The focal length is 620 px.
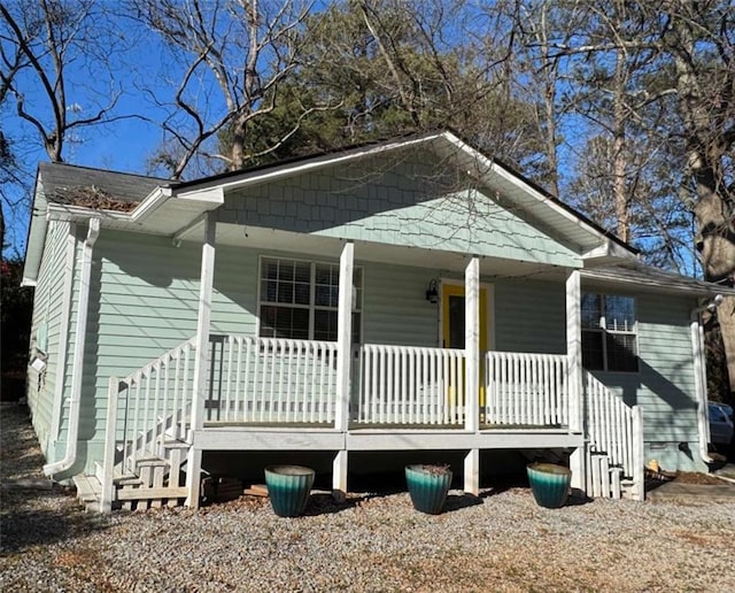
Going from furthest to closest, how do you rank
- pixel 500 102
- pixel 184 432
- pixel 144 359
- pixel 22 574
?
pixel 500 102
pixel 144 359
pixel 184 432
pixel 22 574

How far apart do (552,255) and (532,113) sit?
13.9 ft

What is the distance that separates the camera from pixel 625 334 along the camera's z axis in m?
12.1

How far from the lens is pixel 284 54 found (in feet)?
65.8

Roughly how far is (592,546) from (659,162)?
10059 millimetres

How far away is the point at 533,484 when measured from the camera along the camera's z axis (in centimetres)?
782

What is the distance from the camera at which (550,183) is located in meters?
17.9

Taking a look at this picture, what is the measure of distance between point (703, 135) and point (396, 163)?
230 inches

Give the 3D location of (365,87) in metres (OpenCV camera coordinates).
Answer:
(-0.05, -6.29, 18.64)

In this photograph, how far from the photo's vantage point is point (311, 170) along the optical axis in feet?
24.7

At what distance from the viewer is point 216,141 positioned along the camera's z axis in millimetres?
23438

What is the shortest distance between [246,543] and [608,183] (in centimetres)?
1705

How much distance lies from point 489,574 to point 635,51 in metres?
8.85

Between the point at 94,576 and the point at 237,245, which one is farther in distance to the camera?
the point at 237,245

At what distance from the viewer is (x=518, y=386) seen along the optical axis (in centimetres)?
895

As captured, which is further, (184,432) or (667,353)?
(667,353)

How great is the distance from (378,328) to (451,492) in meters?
2.72

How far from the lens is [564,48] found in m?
9.31

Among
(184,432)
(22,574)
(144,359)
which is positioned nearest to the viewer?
(22,574)

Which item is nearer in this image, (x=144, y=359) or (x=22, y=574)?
(x=22, y=574)

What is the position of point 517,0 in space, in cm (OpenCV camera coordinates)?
(190, -375, 782)

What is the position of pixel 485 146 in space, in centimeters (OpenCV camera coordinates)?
(206, -262, 1081)

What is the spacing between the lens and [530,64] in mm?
9203
